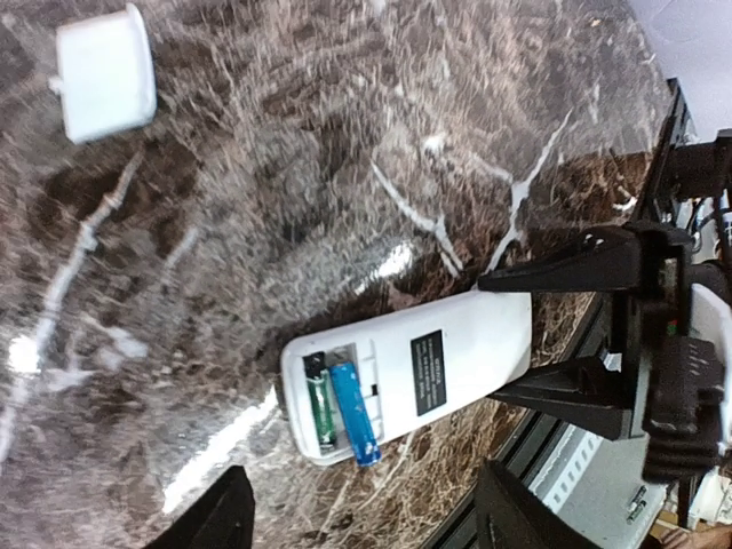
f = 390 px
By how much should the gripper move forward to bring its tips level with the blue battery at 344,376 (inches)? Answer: 2.2
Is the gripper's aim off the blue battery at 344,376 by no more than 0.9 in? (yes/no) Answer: Yes
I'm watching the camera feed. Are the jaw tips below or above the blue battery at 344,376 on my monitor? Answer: Below
